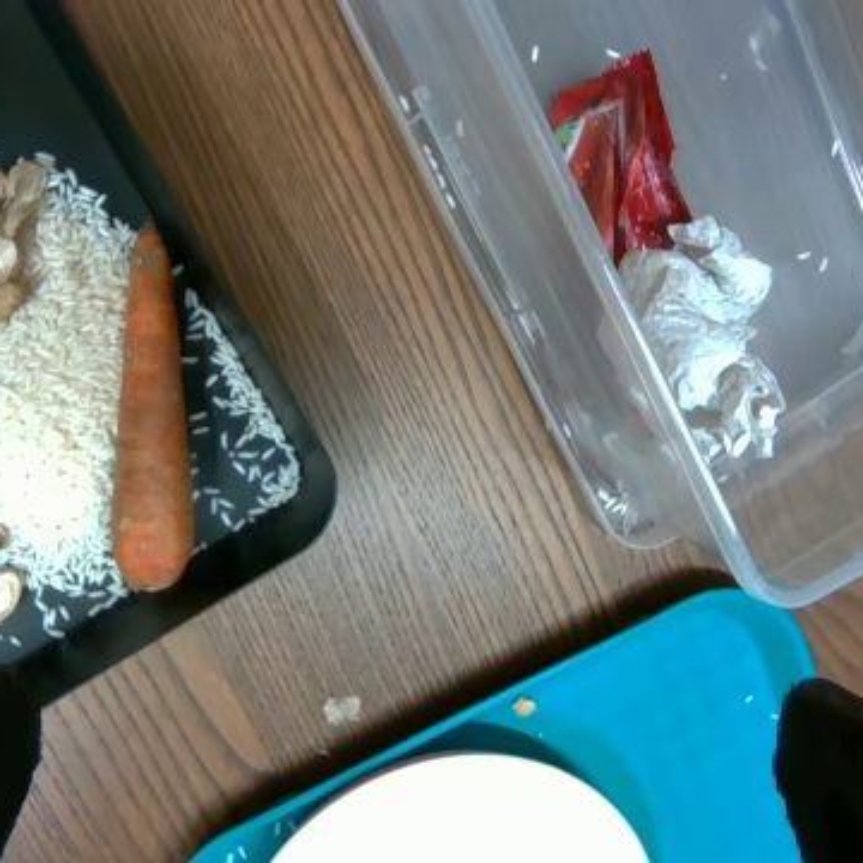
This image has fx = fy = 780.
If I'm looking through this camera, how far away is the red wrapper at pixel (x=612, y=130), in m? 0.29 m
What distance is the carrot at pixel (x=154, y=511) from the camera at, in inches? 10 in
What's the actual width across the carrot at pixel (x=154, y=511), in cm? 2 cm
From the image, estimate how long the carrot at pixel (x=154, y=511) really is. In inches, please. 5 in
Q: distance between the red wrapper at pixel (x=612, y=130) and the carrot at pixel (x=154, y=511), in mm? 216 mm
